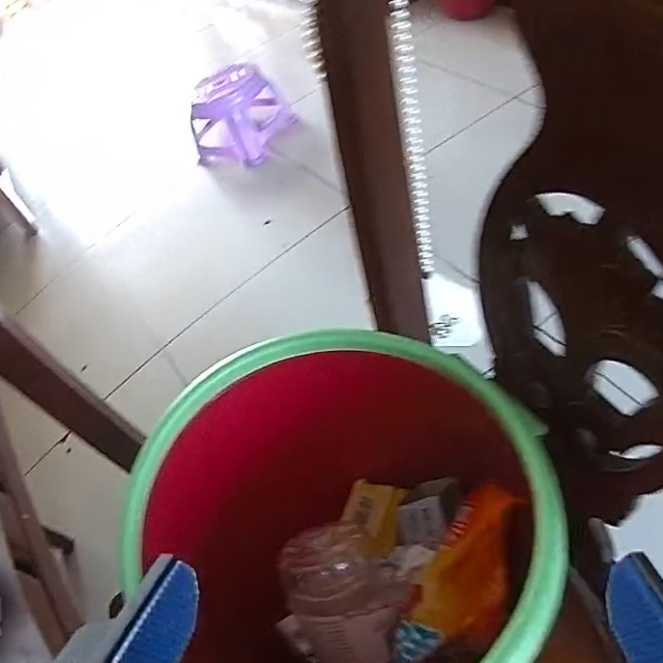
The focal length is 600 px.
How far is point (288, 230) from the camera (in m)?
1.404
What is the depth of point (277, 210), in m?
1.454
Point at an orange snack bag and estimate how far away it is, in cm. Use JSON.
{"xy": [464, 587], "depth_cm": 33.5}
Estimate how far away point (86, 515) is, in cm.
113.2
